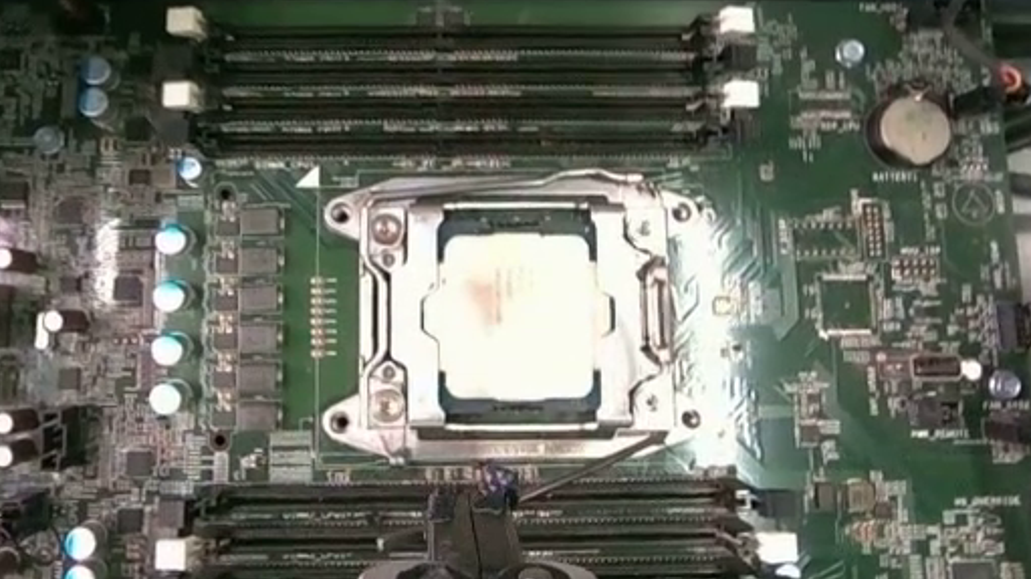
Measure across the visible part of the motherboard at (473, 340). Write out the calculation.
Actual span ≈ 27.9 cm
Edge pixels: (15, 341), (1030, 339)
Span in the image = √((1030 - 15)² + (341 - 339)²) = 1015 px
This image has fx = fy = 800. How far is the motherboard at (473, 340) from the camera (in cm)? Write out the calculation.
Depth = focal length · actual span / span in the image = 800 · 27.9 / 1015 = 22.0 cm
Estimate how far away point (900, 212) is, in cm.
22.6
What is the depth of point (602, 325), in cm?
21.4
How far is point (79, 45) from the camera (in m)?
0.229
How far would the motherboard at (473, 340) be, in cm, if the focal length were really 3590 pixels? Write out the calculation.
Depth = focal length · actual span / span in the image = 3590 · 27.9 / 1015 = 98.7 cm
